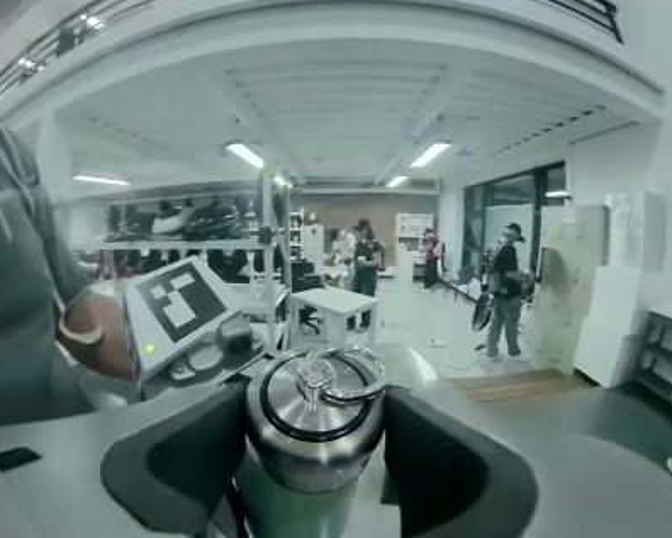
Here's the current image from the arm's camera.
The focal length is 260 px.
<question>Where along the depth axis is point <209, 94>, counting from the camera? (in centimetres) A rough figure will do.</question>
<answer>208 cm</answer>
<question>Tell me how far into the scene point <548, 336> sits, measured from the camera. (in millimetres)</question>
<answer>2471 mm</answer>
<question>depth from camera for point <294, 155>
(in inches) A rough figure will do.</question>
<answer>180 in</answer>
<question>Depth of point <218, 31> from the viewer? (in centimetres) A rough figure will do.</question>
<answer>118 cm</answer>
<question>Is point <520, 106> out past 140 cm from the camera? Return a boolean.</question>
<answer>true</answer>
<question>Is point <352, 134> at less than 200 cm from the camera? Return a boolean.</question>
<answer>false</answer>
